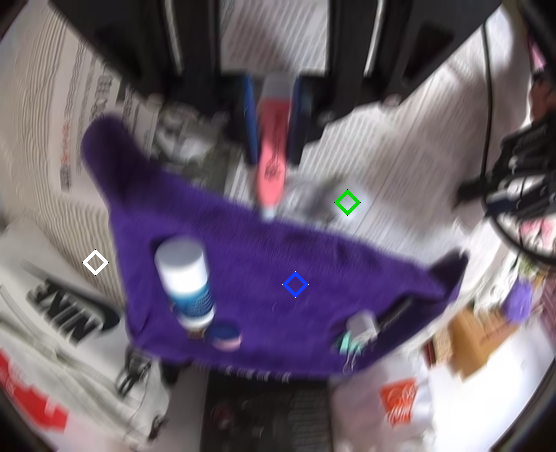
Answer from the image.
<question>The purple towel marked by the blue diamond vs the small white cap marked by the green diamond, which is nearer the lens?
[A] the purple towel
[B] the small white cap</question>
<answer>B</answer>
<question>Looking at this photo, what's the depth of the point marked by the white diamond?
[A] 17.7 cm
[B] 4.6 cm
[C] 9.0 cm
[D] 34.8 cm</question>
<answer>A</answer>
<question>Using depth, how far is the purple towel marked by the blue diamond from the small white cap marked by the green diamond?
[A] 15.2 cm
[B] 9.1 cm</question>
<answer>B</answer>
